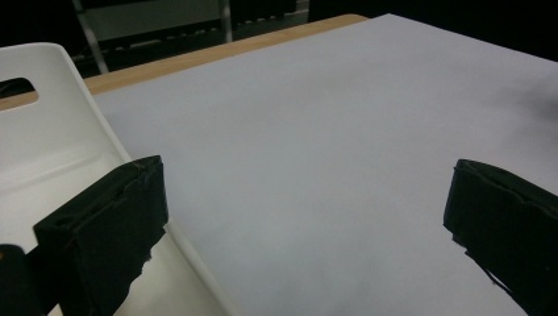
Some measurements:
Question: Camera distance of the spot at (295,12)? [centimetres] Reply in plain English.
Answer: Measured from the camera, the spot at (295,12) is 244.3 cm away.

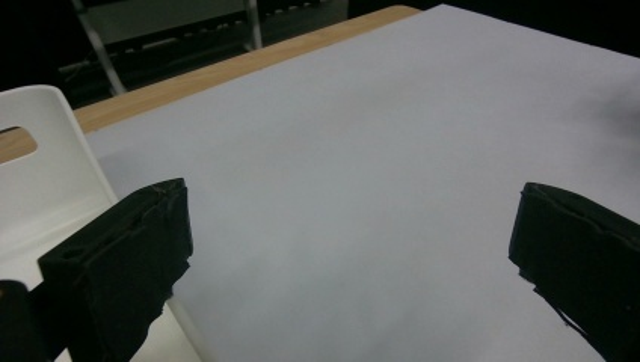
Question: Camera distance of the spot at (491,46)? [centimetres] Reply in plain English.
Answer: Measured from the camera, the spot at (491,46) is 47.1 cm away.

